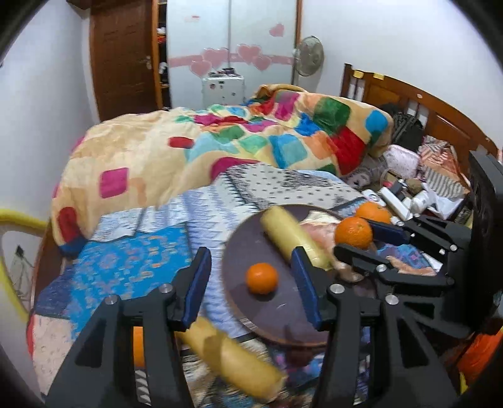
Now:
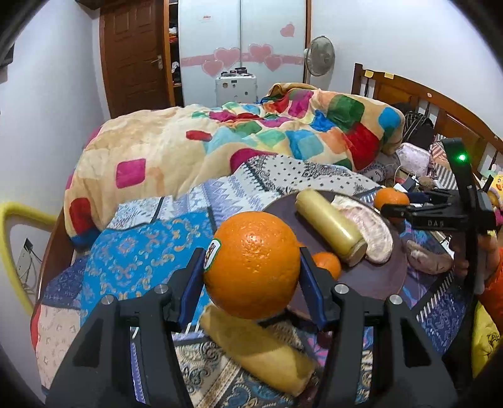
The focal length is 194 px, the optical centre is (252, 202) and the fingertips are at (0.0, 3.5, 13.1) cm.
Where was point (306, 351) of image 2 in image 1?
[275, 366]
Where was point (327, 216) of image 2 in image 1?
[294, 238]
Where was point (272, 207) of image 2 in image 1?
[245, 224]
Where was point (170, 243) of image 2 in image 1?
[148, 260]
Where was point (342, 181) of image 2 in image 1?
[321, 193]
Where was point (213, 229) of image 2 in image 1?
[188, 246]
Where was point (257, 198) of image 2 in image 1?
[233, 213]
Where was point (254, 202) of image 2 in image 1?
[229, 218]
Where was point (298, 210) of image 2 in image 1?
[265, 231]
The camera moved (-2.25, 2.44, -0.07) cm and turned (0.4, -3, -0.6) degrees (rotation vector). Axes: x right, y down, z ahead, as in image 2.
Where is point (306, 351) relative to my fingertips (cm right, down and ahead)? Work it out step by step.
Same point in image 1: (275, 366)
Lens distortion: too large to triangulate
Estimated depth ≈ 13.0 cm
Right of the camera ≈ 4.8 cm
Down from the camera ≈ 13.3 cm
Offset = (right, down, depth) - fingertips = (4.8, 13.3, 13.0) - (0.0, 3.5, 13.1) = (4.8, 9.8, -0.1) cm
Between the fingers? no
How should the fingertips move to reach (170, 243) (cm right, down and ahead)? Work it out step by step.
Same point in image 1: (148, 260)
Lens distortion: too large to triangulate
Estimated depth ≈ 23.0 cm
Right of the camera ≈ -10.5 cm
Down from the camera ≈ 5.3 cm
Offset = (right, down, depth) - fingertips = (-10.5, 5.3, 23.0) - (0.0, 3.5, 13.1) = (-10.5, 1.8, 9.9) cm
Between the fingers? no
